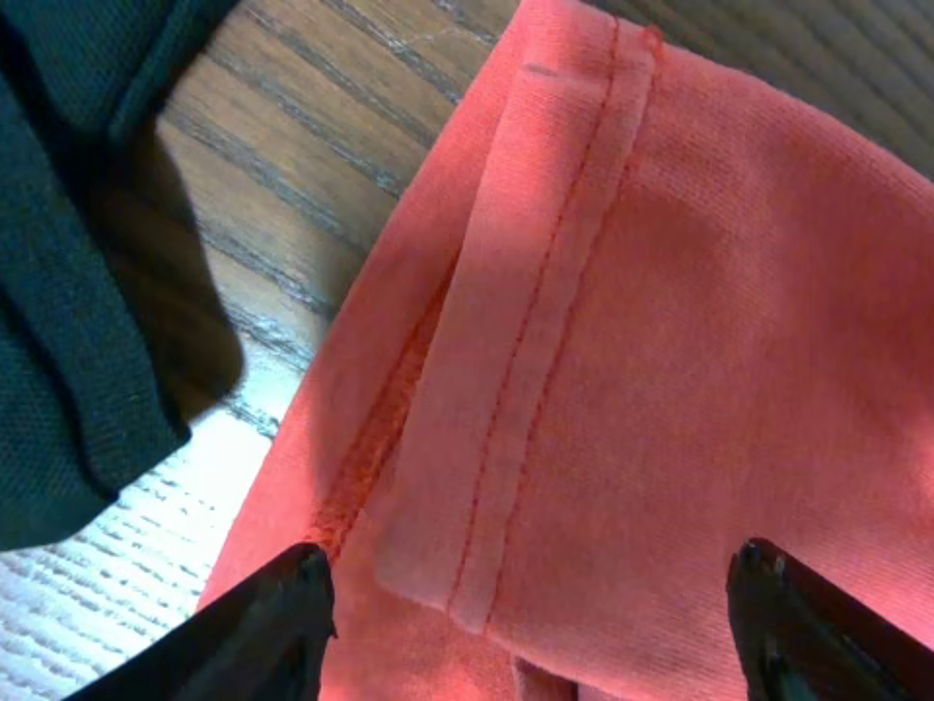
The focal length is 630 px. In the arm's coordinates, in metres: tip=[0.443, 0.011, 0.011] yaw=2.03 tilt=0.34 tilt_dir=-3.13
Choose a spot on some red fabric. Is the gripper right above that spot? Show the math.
Red fabric: at (693, 343)
Going straight down, the gripper lands at: (521, 558)
Error right in the picture ≈ 0.029 m
Error up in the picture ≈ 0.034 m
Picture right, in the arm's axes = (cos(yaw), sin(yaw)) = (cos(2.03), sin(2.03)) = (-0.443, 0.896)
Picture up, in the arm's axes = (-sin(yaw), cos(yaw)) = (-0.896, -0.443)
Move = error right × picture right + error up × picture up = 0.029 × (-0.443, 0.896) + 0.034 × (-0.896, -0.443) = (-0.043, 0.011) m
Goal = tip + move = (0.443, 0.011) + (-0.043, 0.011) = (0.400, 0.022) m
Length of the move = √((-0.043)² + 0.011²) = 0.044 m
Lined up (within 0.02 m)? 0.044 ≥ 0.02, so no
